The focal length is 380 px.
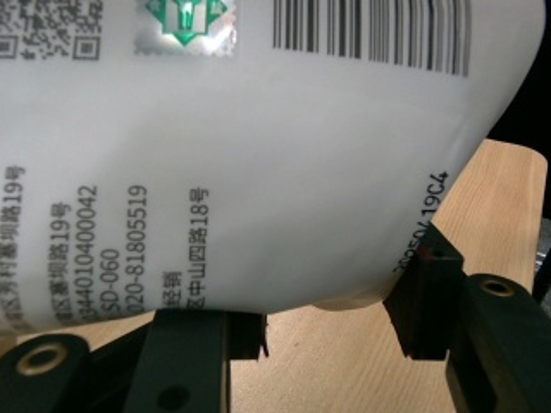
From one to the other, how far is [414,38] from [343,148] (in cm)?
2.0

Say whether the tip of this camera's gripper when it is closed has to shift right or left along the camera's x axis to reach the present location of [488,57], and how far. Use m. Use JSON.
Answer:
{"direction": "right", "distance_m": 0.021}

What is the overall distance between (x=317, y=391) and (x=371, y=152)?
14.0 centimetres

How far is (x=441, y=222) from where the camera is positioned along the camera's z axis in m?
0.249

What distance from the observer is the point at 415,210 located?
6.4cm

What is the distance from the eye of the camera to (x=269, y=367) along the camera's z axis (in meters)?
0.175

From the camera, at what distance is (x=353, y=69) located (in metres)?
0.055

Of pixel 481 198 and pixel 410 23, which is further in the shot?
pixel 481 198

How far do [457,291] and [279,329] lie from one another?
131 mm

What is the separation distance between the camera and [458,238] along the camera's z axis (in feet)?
0.781

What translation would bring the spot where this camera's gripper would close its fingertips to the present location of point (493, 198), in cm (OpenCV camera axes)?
(14.7, -1.3, 15.6)

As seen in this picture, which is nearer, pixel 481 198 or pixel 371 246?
pixel 371 246

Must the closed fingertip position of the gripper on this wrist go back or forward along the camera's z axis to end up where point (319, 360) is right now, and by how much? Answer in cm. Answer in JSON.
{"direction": "forward", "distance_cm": 6.3}

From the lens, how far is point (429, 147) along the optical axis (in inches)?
2.36

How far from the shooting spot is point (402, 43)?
2.20 inches

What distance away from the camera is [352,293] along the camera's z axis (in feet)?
0.238

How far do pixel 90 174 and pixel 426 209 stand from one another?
0.177ft

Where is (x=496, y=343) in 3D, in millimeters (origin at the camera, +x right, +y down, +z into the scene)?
(35, 22, 58)

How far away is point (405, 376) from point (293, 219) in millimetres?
144

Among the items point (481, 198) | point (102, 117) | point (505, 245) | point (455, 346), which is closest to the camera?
point (102, 117)

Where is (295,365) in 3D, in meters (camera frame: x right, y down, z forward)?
(0.009, 0.075, 0.175)

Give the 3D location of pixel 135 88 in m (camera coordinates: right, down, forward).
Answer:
(-0.020, -0.017, 0.053)

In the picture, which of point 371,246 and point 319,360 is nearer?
point 371,246

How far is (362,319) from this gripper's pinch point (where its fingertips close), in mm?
101

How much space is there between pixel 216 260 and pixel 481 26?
0.055 metres

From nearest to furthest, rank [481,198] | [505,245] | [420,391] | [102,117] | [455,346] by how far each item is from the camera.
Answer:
[102,117], [455,346], [420,391], [505,245], [481,198]

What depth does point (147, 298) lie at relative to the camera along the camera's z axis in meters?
0.061
